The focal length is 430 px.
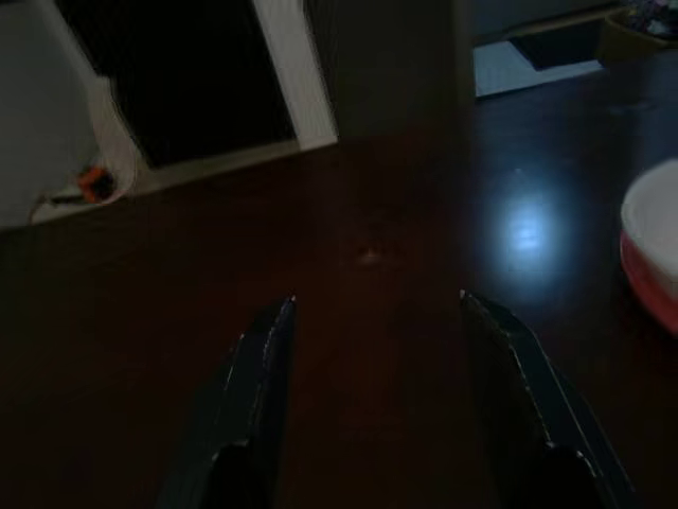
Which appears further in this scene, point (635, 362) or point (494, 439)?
point (635, 362)

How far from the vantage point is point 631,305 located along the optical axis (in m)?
0.252

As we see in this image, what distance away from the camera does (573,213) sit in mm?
331

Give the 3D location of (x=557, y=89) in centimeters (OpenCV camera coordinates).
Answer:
(25.2, -19.3, 51.5)

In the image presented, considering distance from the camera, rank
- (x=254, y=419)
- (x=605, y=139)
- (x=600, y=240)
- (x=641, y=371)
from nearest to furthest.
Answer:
(x=254, y=419) < (x=641, y=371) < (x=600, y=240) < (x=605, y=139)

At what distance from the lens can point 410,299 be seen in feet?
0.978

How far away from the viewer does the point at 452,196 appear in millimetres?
394

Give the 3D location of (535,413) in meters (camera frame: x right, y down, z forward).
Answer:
(0.031, 0.026, 0.070)

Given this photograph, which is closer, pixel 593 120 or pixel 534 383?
pixel 534 383

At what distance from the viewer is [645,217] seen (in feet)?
0.778

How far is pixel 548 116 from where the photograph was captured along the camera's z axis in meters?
0.470

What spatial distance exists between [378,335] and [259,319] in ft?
0.630

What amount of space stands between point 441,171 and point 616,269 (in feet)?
0.655

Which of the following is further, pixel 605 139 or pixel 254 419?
pixel 605 139

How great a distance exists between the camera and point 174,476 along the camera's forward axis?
6.1 cm

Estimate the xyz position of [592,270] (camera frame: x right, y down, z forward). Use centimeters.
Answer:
(15.9, 1.2, 27.9)

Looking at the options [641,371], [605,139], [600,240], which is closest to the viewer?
[641,371]

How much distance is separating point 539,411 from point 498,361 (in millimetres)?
16

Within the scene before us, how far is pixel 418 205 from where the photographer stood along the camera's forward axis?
1.300 feet

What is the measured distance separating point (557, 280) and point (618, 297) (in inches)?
1.36

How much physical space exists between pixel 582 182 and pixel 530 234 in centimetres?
8.2

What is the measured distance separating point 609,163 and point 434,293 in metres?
0.209

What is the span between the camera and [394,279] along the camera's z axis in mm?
319
